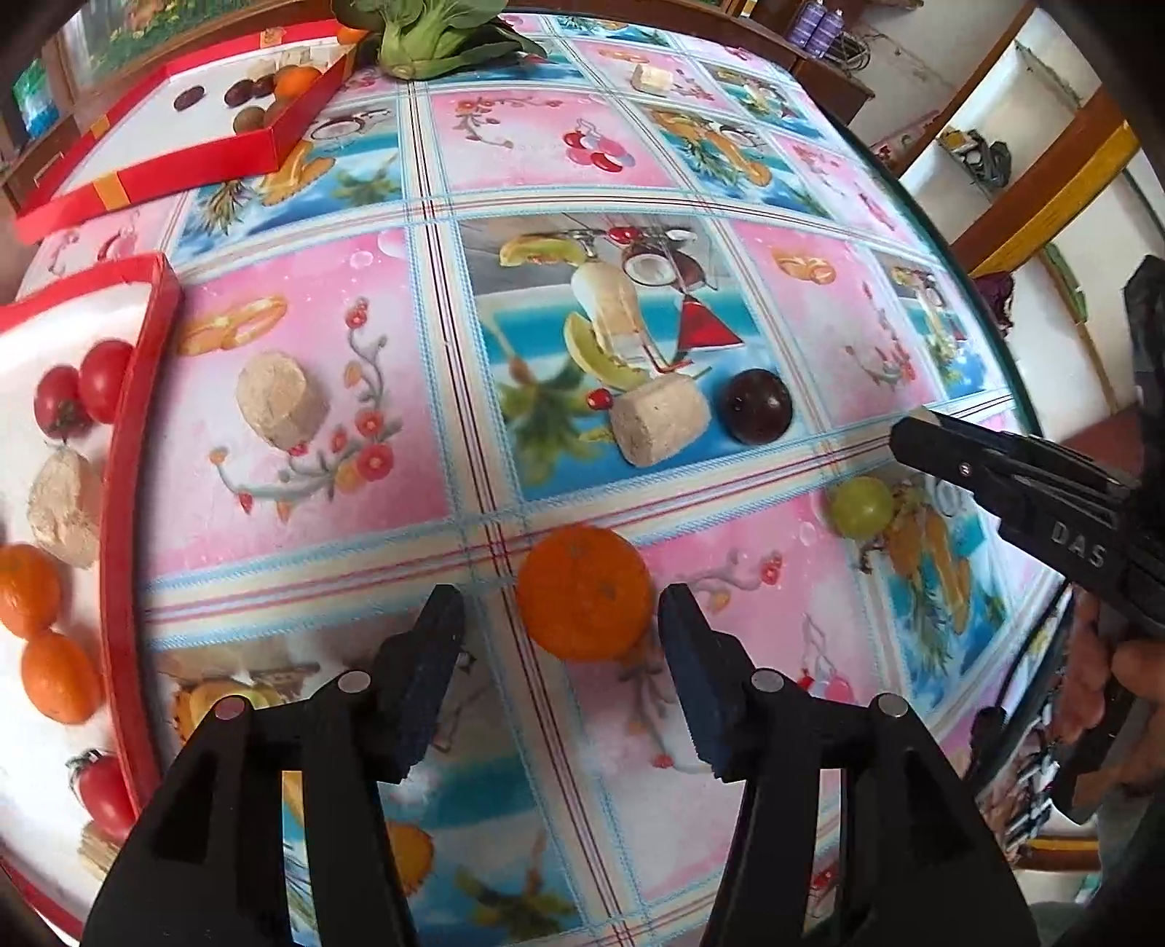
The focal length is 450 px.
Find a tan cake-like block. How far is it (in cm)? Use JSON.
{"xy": [659, 427], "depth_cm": 13.1}
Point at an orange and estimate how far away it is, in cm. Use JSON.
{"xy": [584, 592], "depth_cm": 11.8}
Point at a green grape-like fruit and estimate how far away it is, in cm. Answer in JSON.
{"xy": [862, 508], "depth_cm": 14.3}
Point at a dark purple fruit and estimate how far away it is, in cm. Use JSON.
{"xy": [759, 405], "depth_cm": 14.4}
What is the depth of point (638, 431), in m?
0.133
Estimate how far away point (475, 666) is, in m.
0.121
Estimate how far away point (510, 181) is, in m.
0.184
